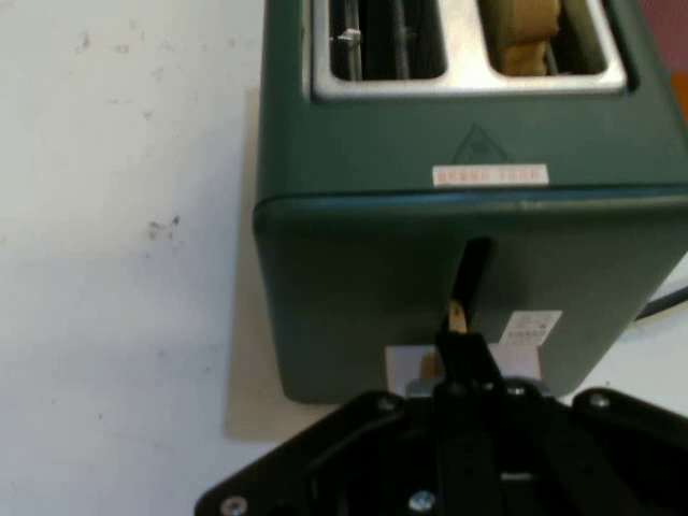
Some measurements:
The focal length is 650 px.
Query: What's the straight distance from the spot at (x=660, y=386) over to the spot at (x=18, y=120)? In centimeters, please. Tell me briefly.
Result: The distance separating the spot at (x=660, y=386) and the spot at (x=18, y=120) is roughly 39.3 centimeters.
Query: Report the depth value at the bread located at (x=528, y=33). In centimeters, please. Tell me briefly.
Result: The bread located at (x=528, y=33) has a depth from the camera of 20.5 centimeters.
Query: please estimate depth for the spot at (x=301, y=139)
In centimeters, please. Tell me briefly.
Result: The spot at (x=301, y=139) has a depth from the camera of 18.4 centimeters.
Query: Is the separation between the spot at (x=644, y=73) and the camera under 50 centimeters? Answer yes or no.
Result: yes
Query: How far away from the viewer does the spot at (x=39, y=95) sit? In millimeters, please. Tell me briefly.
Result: The spot at (x=39, y=95) is at a depth of 417 millimeters.
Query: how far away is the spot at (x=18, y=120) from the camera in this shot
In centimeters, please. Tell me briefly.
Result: The distance between the lens and the spot at (x=18, y=120) is 40.6 centimeters.
